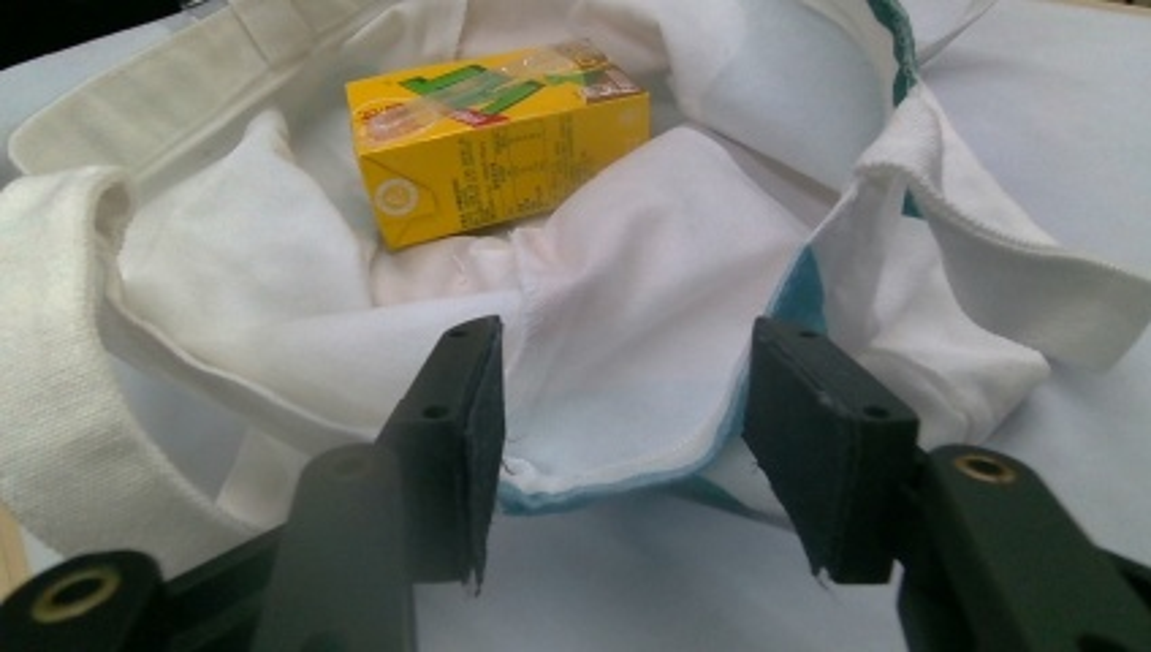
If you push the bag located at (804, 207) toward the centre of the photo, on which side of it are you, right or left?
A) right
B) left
A) right
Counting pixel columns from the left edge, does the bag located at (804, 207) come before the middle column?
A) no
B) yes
A) no
